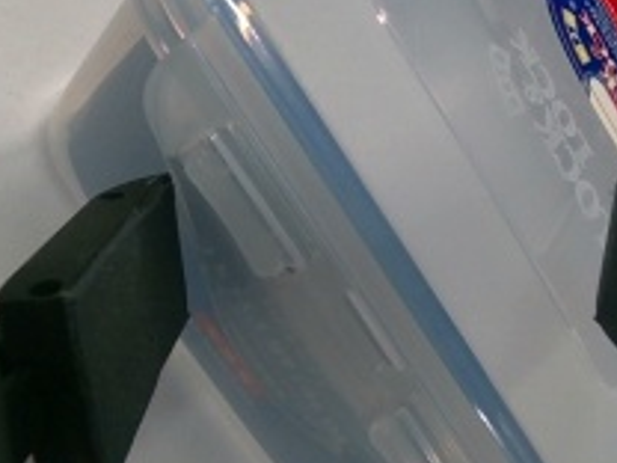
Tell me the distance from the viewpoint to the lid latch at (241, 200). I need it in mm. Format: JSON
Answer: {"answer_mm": 79}
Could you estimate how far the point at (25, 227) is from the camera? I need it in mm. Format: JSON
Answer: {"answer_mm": 121}
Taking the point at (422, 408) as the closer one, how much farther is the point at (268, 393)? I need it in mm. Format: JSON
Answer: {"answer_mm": 34}
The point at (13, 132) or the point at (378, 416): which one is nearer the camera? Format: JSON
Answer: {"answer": "point at (378, 416)"}
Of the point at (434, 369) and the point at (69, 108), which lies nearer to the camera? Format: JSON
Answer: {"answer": "point at (434, 369)"}
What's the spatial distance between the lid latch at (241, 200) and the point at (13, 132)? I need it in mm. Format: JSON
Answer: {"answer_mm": 68}
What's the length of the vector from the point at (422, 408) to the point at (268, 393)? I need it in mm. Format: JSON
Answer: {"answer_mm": 42}
